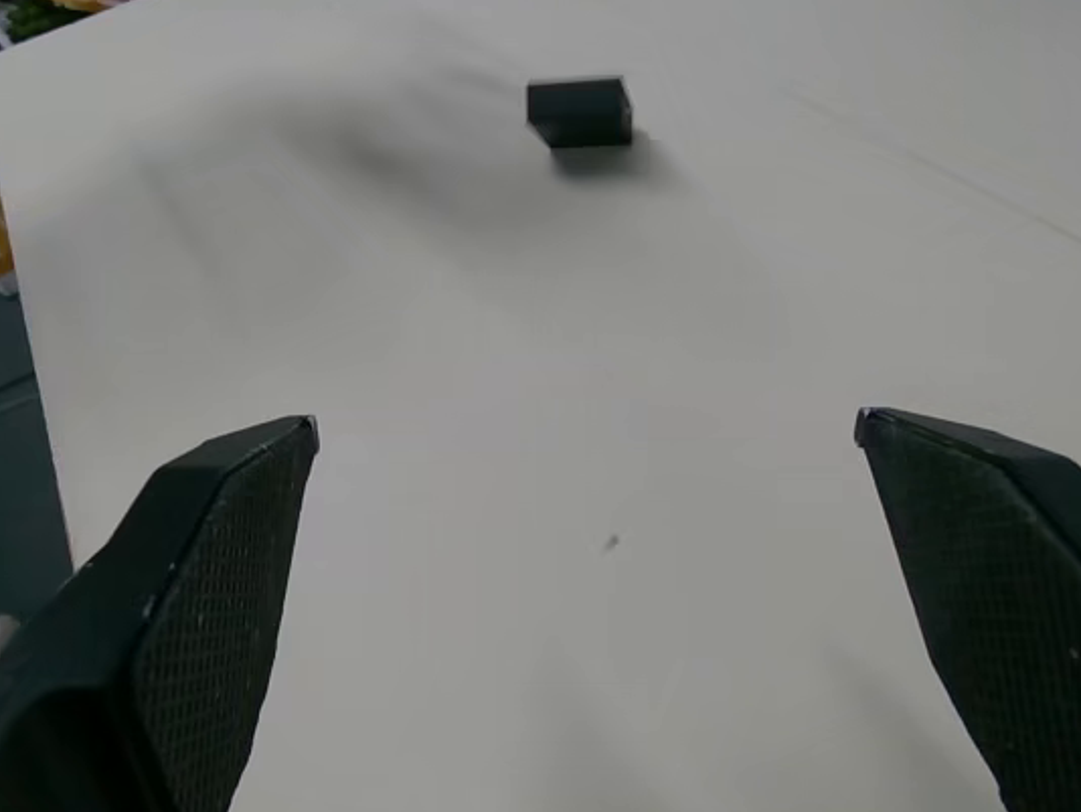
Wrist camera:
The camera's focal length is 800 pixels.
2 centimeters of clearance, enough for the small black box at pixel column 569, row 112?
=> no
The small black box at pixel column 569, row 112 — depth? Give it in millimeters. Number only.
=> 366
